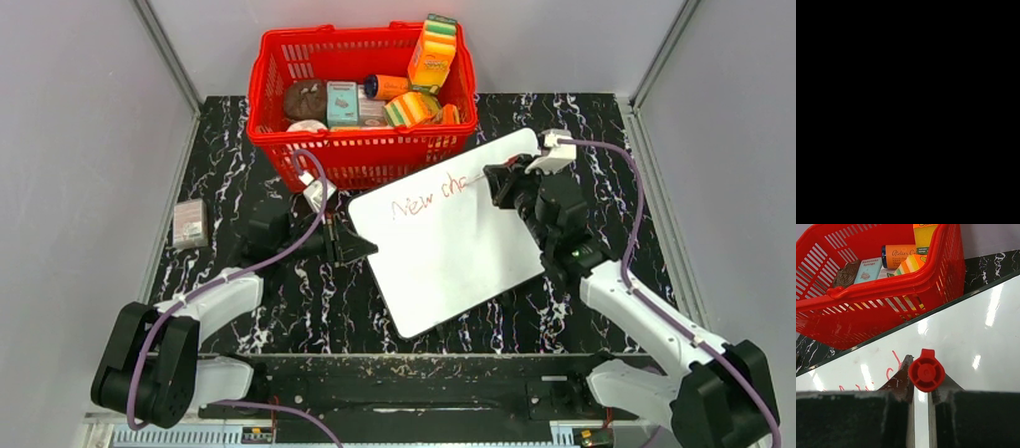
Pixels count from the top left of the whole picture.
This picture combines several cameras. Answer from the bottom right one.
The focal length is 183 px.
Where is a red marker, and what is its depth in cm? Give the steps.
Location: (926, 373)
Opposite edges: (910, 379), (939, 363)
Apparent size = sqrt((939 - 910)^2 + (379 - 363)^2) = 33 px
True size: about 1.5 cm
Distance from the camera = focal length * true size / apparent size = 183 * 1.5 / 33 = 8.3 cm
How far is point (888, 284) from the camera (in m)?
0.219
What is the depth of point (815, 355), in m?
0.608
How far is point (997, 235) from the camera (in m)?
0.470
